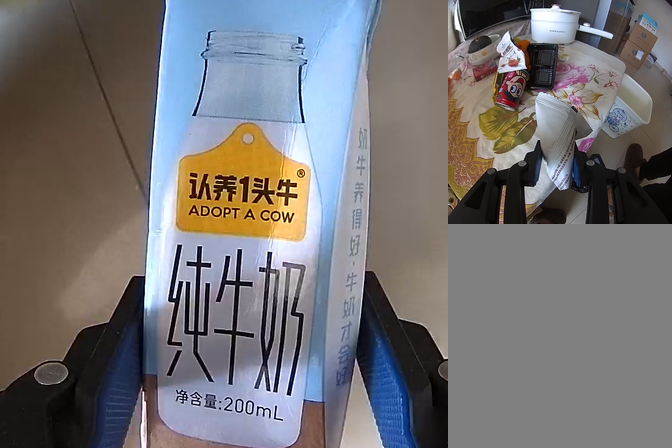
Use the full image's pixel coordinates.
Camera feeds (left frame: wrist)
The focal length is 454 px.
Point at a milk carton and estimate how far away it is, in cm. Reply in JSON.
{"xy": [253, 215], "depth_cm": 9.1}
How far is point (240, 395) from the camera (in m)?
0.084
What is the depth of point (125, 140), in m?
0.164
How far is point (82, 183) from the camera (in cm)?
16.9
